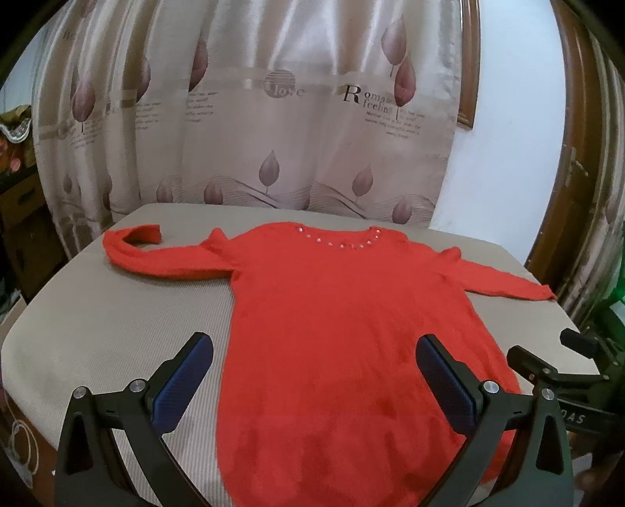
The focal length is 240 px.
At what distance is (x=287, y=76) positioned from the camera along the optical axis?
0.435 m

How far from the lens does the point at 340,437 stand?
6.41 inches

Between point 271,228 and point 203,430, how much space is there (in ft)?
1.259

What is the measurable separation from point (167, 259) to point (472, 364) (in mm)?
462

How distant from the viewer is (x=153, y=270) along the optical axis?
298 mm

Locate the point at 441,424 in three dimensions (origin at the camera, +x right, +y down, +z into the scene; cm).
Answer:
(12.5, 15.8, 17.0)

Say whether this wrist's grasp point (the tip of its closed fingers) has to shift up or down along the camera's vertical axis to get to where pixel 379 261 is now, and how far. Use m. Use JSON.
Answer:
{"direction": "up", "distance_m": 0.037}

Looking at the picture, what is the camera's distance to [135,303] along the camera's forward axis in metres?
0.260

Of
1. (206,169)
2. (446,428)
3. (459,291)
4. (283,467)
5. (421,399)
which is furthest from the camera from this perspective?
(206,169)

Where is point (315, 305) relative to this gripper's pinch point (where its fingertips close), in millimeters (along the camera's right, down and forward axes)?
(3, 21, 176)

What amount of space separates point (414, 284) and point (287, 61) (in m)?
0.558

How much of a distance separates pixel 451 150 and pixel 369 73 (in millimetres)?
306

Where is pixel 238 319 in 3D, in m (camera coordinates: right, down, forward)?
(-0.088, 0.066, 0.265)

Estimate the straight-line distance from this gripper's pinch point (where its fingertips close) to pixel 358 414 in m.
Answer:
0.123

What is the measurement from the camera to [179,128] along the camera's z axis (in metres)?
0.459

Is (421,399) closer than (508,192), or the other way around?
(421,399)

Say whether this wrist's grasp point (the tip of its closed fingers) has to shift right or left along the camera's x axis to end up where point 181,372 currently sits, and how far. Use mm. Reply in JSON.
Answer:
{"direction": "left", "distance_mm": 50}

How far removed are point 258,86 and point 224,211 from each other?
0.322 metres

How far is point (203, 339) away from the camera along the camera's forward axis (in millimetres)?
97

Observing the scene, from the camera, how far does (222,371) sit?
21.0cm

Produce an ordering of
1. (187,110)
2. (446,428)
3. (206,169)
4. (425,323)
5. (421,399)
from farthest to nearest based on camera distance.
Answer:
1. (206,169)
2. (187,110)
3. (425,323)
4. (421,399)
5. (446,428)

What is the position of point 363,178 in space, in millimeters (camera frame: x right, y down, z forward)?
(123, -209, 560)

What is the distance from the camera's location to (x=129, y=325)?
0.745ft

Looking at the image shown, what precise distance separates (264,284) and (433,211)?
1.770 ft

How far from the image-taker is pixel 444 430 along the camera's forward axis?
0.164 meters

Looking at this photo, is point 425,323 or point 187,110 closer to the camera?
point 425,323
